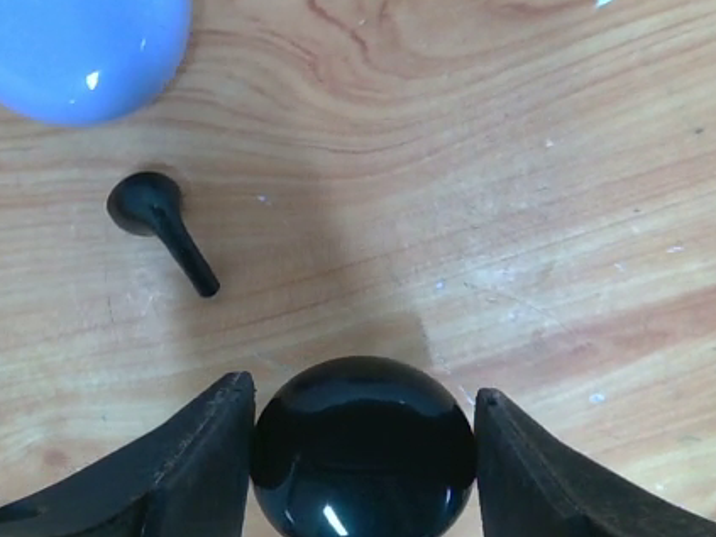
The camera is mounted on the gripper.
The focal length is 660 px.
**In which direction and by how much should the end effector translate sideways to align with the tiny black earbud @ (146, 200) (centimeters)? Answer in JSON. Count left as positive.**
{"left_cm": 4.8}

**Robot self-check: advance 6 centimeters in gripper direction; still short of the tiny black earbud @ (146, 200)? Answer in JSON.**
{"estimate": false}

